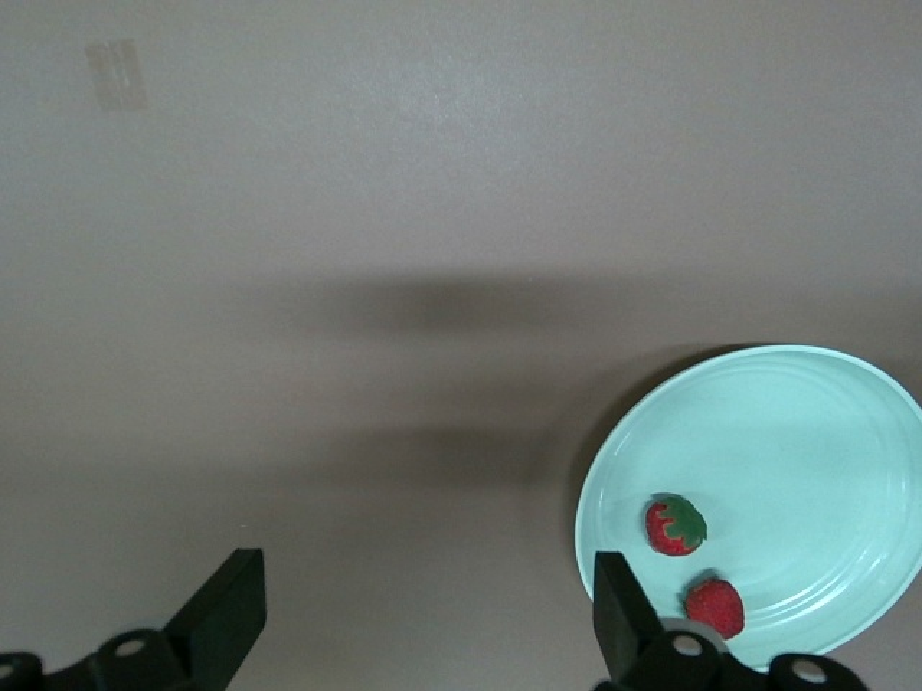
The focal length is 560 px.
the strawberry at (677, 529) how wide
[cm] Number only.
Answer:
3.1
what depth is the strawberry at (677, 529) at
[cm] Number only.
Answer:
29.1
